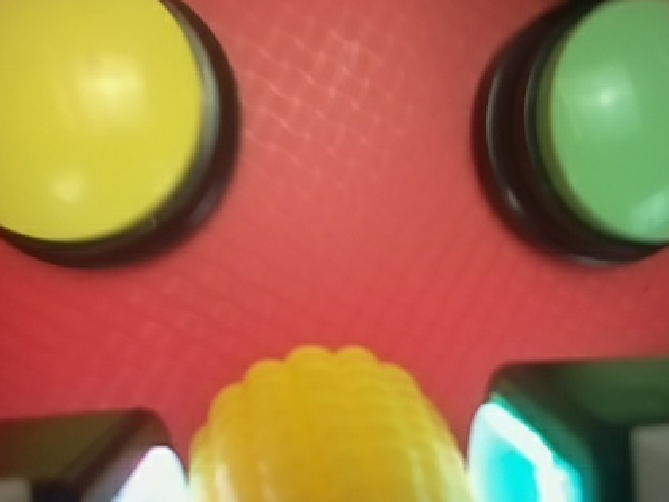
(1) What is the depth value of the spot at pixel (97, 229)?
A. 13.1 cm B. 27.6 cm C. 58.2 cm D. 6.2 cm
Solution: A
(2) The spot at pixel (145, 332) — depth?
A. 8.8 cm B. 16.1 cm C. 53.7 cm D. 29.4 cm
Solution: B
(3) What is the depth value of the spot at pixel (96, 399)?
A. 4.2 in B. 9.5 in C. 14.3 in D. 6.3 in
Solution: D
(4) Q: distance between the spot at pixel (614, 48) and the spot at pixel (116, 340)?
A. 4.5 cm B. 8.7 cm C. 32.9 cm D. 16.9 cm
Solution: D
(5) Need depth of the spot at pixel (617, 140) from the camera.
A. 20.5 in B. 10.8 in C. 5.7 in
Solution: C
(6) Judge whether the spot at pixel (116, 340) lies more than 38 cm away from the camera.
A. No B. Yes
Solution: A
